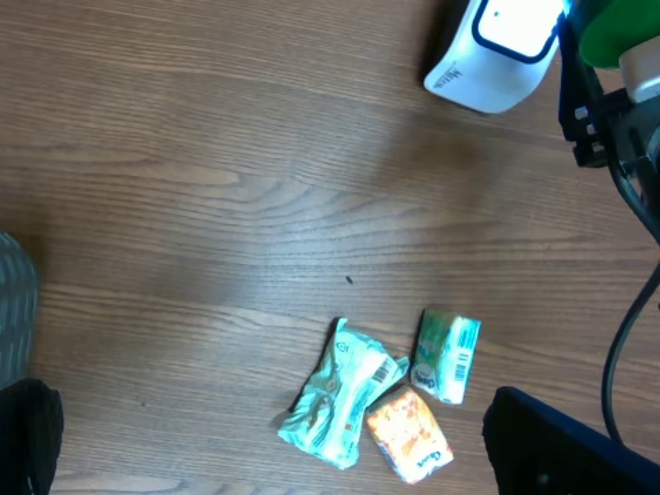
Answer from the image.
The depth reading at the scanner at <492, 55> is 37.8 centimeters.
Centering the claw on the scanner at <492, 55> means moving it 19.1 centimeters right and 5.4 centimeters up.
